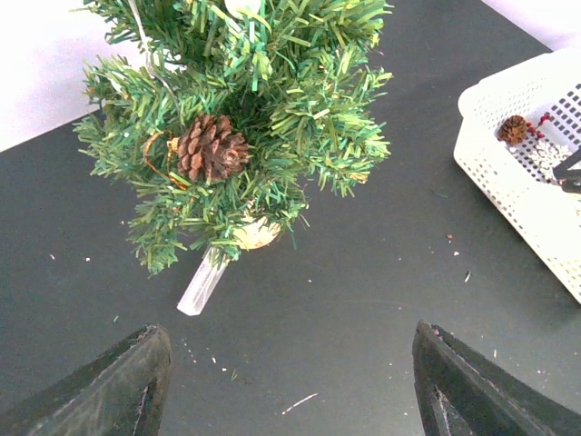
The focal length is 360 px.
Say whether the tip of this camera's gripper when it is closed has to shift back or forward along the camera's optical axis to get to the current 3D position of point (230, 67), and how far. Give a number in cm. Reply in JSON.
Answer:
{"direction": "forward", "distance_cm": 5.9}

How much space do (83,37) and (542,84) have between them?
64.9cm

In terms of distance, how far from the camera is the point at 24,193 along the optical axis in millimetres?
448

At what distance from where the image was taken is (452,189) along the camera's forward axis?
515 mm

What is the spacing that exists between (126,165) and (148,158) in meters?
0.04

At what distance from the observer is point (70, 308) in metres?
0.39

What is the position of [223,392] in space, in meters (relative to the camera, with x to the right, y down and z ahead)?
(-0.071, 0.181, 0.372)

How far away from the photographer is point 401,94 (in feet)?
1.94

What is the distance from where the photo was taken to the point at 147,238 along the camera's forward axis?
276mm

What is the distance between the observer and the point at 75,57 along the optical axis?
17.55 inches

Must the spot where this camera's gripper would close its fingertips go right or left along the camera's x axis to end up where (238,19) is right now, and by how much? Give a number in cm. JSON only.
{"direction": "left", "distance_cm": 2.4}

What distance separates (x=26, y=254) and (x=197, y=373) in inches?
9.75

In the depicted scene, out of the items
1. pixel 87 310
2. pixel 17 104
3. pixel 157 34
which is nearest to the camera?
pixel 157 34

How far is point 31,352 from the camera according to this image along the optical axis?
0.37 m

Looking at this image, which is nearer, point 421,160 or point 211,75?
point 211,75

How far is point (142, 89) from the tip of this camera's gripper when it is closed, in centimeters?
15.6

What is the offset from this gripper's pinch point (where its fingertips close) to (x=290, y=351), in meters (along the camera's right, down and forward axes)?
(-0.002, 0.112, 0.301)

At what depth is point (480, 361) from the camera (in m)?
0.07

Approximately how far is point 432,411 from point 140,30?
20.4 cm

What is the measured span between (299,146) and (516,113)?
1.733 feet

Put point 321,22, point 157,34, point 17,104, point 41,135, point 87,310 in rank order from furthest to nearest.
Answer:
point 41,135
point 17,104
point 87,310
point 157,34
point 321,22

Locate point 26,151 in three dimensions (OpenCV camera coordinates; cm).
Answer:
(-35.9, -9.4, 47.6)

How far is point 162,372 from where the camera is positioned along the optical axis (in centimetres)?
9.0

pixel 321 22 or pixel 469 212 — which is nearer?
pixel 321 22

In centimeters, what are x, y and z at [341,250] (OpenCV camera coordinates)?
(6.4, 3.8, 45.6)

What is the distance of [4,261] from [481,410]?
0.51 metres
